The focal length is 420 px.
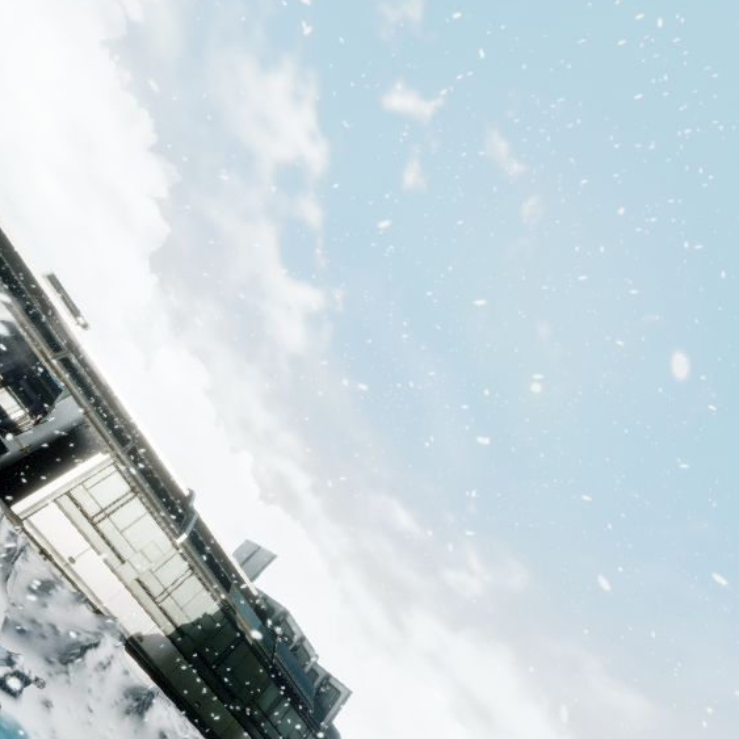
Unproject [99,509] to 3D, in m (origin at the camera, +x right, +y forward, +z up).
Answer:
(-8.42, 12.93, -4.41)

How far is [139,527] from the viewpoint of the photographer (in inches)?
538

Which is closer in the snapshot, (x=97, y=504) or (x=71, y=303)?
(x=97, y=504)

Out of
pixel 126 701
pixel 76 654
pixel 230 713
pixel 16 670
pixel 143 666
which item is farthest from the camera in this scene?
pixel 230 713

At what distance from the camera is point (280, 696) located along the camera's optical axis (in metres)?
16.8

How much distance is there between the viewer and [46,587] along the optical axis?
10281 millimetres

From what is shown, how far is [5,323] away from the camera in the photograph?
1703cm

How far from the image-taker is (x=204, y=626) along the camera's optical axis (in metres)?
14.9

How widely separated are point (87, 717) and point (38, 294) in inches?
492

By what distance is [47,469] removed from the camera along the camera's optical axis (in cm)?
1225

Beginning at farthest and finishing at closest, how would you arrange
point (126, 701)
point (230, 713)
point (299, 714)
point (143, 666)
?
point (299, 714) → point (230, 713) → point (143, 666) → point (126, 701)

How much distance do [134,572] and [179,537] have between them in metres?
1.69

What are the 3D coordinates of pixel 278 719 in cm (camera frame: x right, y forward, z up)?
(-375, 1676, -1446)

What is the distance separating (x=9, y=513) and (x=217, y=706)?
33.8 ft

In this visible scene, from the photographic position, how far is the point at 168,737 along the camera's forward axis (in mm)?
10029

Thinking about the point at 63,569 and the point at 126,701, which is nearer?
the point at 126,701

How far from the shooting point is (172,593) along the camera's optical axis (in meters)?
14.2

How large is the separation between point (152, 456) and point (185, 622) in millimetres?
6192

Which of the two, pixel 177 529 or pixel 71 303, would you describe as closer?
pixel 177 529

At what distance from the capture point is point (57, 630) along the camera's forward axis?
914cm

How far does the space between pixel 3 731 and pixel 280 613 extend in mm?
14436

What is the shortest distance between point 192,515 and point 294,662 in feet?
26.4

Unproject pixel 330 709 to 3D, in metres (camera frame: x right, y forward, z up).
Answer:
(-1.90, 19.37, -16.20)
